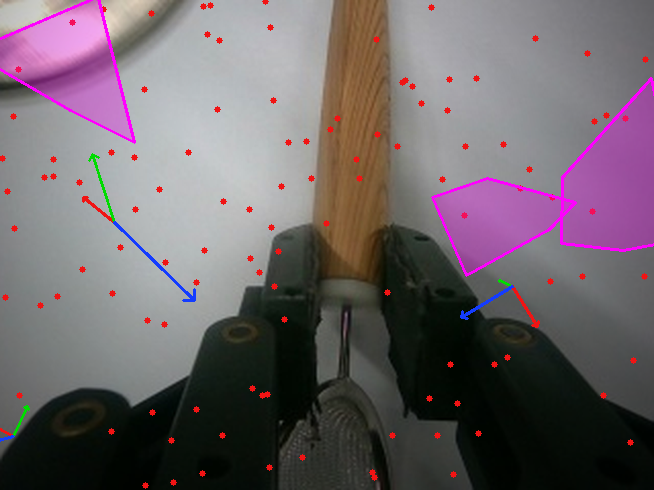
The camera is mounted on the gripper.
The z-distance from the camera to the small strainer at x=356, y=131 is 11 centimeters.
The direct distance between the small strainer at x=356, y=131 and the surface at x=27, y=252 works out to 11 centimeters.
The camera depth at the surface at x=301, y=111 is 14 centimeters.
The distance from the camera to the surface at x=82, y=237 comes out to 13 centimeters.
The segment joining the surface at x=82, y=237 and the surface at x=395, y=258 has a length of 10 centimeters.
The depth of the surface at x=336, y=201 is 10 centimeters.
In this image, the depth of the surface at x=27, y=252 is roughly 13 centimeters.
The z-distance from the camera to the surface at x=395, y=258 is 9 centimeters.
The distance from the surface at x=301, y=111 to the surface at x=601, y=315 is 11 centimeters.
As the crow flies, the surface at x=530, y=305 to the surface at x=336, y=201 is 7 centimeters.
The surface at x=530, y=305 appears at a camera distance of 13 centimeters.
